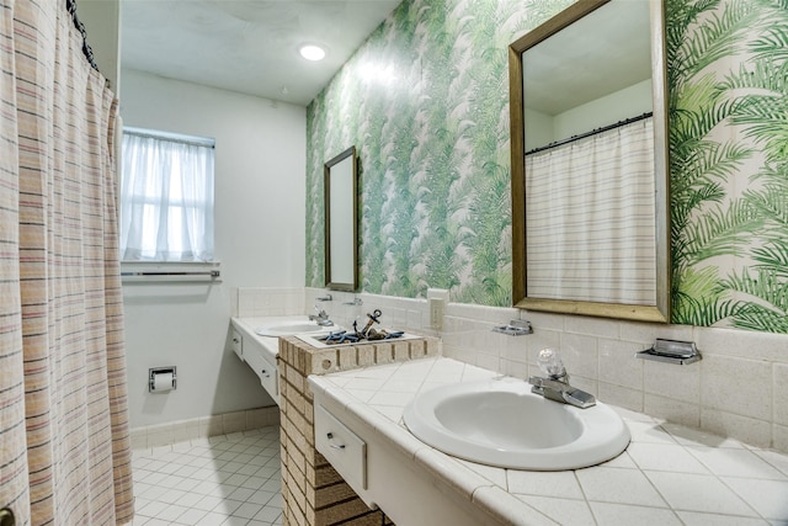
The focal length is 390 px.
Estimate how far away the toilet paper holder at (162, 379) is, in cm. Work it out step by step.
Endpoints: (148, 379), (176, 379)
Real size ≈ 19.2 cm
Size in the image = 176 − 148 = 28 px
Depth = focal length × real size / size in the image = 390 × 19.2 / 28 = 267.4 cm
